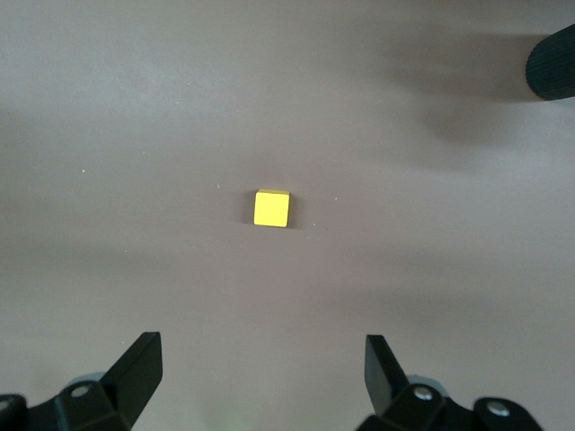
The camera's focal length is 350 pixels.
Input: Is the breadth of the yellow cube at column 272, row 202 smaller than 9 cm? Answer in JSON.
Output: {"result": true}
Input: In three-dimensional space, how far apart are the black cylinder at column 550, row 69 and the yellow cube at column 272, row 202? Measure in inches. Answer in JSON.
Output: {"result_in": 16.9}
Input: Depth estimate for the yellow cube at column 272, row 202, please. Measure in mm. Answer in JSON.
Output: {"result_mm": 526}
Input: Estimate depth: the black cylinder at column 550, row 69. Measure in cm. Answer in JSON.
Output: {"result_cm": 47.7}
